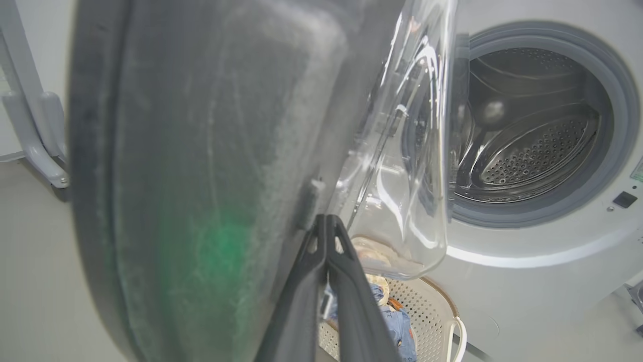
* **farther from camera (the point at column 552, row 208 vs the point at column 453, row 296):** point at column 453, row 296
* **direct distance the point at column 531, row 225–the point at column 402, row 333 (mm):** 321
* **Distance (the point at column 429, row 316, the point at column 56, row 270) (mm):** 826
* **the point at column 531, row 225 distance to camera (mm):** 439
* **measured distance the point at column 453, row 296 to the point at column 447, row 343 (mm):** 112
